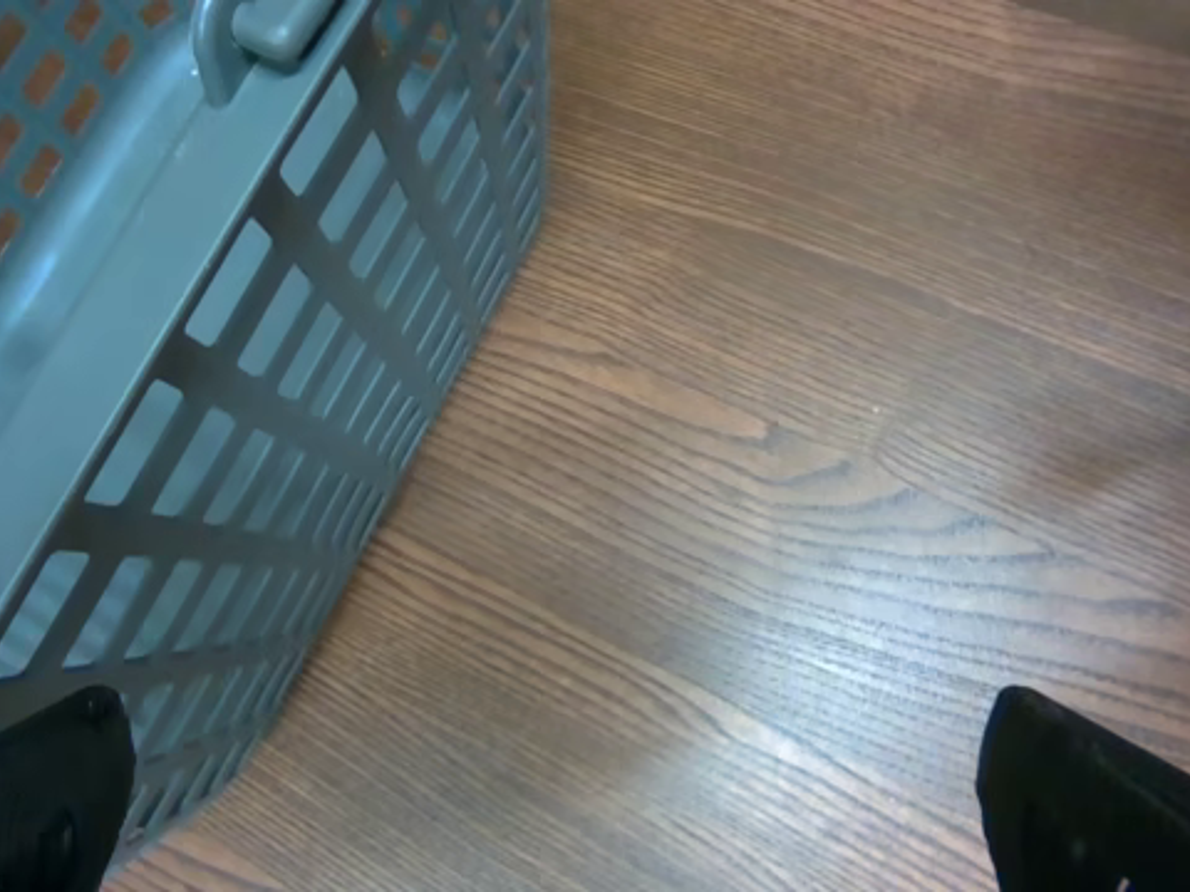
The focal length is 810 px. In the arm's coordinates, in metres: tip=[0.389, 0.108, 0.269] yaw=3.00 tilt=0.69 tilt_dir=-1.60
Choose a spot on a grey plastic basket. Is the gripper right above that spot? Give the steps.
Grey plastic basket: pixel (135, 244)
Going straight down, the gripper lands at: (598, 663)
Gap right in the image ≈ -0.067 m
Gap up in the image ≈ 0.072 m
Image right, in the arm's axes = (cos(yaw), sin(yaw)) = (cos(3.00), sin(3.00)) = (-0.990, 0.141)
Image up, in the arm's axes = (-sin(yaw), cos(yaw)) = (-0.141, -0.990)
Move = gap right × image right + gap up × image up = -0.067 × (-0.990, 0.141) + 0.072 × (-0.141, -0.990) = (0.056, -0.081) m
Goal = tip + move = (0.389, 0.108) + (0.056, -0.081) = (0.445, 0.027) m
Distance to move = √(0.056² + (-0.081)²) = 0.098 m
Lined up (within 0.02 m)? 0.098 ≥ 0.02, so no
